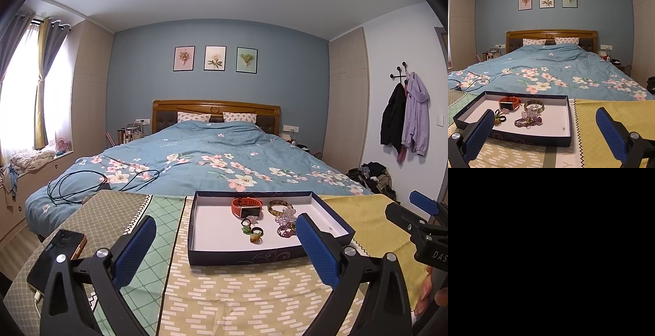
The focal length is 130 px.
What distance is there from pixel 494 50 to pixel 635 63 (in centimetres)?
305.5

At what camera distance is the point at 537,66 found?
3.518ft

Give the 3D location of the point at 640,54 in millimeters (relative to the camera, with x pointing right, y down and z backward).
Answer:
(1733, -521, -1904)

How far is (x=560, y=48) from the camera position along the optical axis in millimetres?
1985

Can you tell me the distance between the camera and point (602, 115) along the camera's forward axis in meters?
0.10

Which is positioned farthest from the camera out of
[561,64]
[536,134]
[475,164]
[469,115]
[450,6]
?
[450,6]

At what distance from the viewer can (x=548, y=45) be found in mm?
2233

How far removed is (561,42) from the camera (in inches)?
82.69

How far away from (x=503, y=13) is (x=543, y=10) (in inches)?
35.71

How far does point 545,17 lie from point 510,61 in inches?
57.90

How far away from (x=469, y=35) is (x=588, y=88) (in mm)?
2881

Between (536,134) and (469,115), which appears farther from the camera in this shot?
(469,115)

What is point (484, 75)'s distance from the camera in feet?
3.37

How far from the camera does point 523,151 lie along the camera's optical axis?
0.22 meters

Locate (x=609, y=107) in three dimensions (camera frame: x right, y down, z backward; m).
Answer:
(0.192, 0.078, -0.374)

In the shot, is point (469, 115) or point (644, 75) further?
point (644, 75)

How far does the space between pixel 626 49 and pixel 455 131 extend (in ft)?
9.26

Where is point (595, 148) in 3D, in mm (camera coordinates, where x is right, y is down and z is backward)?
(94, 139, -230)

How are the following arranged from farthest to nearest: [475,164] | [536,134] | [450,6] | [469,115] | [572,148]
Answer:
1. [450,6]
2. [469,115]
3. [536,134]
4. [572,148]
5. [475,164]

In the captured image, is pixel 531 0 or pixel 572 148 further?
pixel 531 0

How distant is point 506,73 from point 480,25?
243.5cm

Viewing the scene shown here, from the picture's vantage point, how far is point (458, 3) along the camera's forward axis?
5.461 ft

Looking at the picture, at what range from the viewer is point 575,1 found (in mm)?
2003
